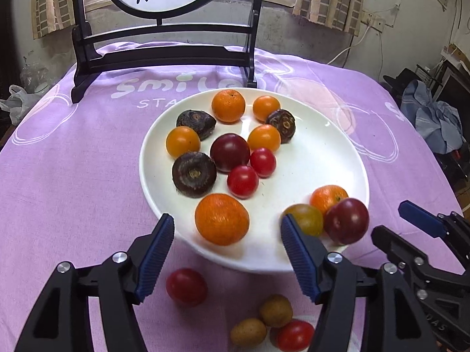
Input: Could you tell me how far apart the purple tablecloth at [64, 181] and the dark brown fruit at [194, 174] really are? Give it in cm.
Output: about 16.8 centimeters
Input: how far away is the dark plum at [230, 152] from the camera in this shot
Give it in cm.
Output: about 19.7 centimeters
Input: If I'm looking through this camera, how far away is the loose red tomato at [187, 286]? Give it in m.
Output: about 0.128 meters
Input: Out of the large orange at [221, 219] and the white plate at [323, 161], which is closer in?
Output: the large orange
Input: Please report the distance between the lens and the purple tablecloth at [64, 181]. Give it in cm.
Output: about 19.0 centimeters
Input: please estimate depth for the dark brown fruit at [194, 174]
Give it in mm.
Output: about 188 millimeters
